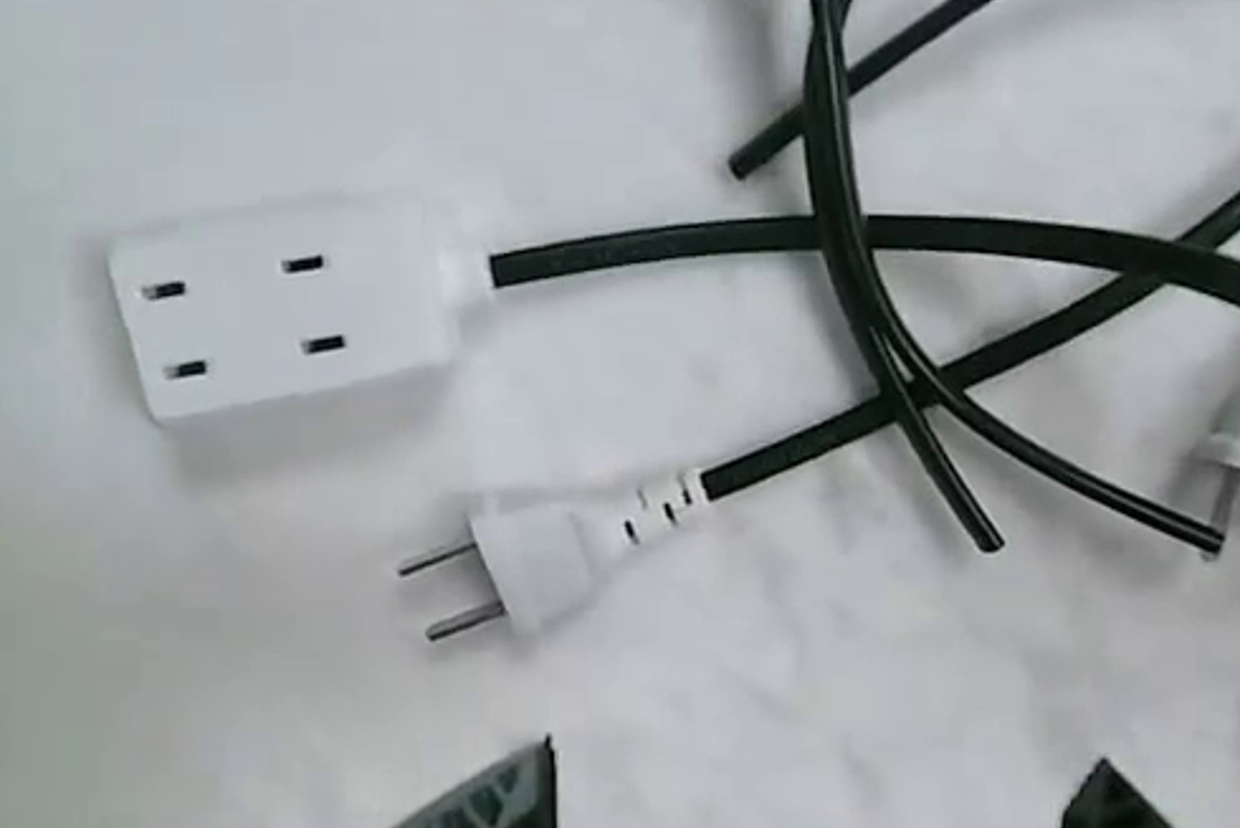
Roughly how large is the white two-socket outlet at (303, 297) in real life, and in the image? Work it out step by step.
True size ≈ 5.6 cm
Opposite edges: (126, 331), (484, 263)
Apparent size = √((484 - 126)² + (331 - 263)²) = 364 px
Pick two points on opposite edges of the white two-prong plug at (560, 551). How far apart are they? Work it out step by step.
True size ≈ 2.0 cm
Opposite edges: (532, 500), (588, 602)
Apparent size = √((588 - 532)² + (602 - 500)²) = 116 px
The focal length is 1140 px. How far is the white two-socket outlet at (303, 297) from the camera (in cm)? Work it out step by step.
Depth = focal length · true size / apparent size = 1140 · 5.6 / 364 = 17.5 cm
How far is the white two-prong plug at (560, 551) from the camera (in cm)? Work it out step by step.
Depth = focal length · true size / apparent size = 1140 · 2.0 / 116 = 19.7 cm
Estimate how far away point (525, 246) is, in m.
0.188
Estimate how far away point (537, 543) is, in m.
0.193
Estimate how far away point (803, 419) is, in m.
0.191
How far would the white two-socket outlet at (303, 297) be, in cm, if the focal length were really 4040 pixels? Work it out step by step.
Depth = focal length · true size / apparent size = 4040 · 5.6 / 364 = 62.2 cm
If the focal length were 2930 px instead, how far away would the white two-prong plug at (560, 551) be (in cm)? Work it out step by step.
Depth = focal length · true size / apparent size = 2930 · 2.0 / 116 = 50.5 cm
